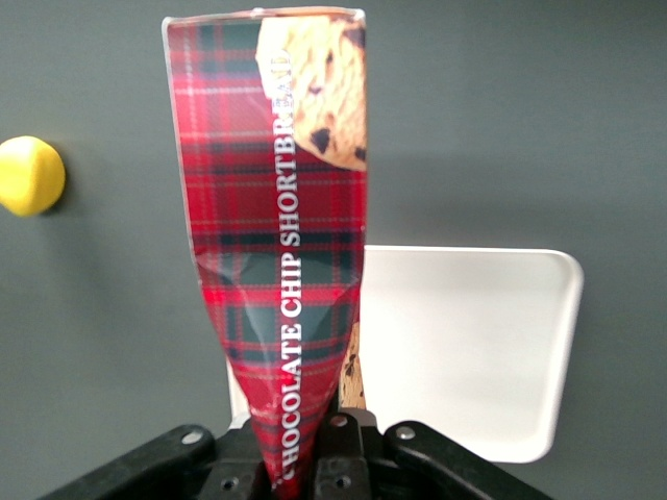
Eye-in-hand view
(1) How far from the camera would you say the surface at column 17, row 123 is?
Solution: Depth: 43.4 cm.
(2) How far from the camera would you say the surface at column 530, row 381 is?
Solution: Depth: 46.1 cm.
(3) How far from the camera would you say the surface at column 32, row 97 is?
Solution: Depth: 42.4 cm.
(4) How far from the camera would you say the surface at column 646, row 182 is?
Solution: Depth: 39.1 cm.
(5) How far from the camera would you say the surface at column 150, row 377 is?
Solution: Depth: 51.8 cm.
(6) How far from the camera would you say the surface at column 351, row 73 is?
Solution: Depth: 7.9 cm.
